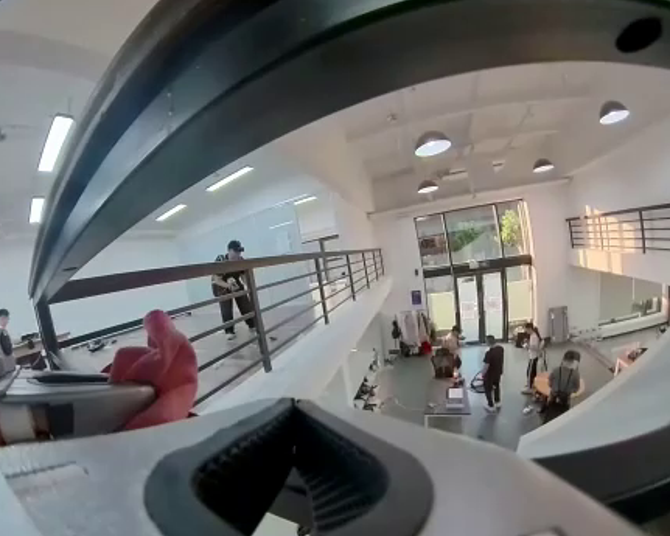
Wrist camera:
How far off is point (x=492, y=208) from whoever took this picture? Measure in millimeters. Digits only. 6283
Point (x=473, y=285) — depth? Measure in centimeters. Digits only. 658.2
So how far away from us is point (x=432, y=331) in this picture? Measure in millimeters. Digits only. 6782
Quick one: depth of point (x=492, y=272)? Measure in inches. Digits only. 252.3
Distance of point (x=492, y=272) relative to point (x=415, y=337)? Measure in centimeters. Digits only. 294.8
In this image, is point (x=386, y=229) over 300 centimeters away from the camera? Yes
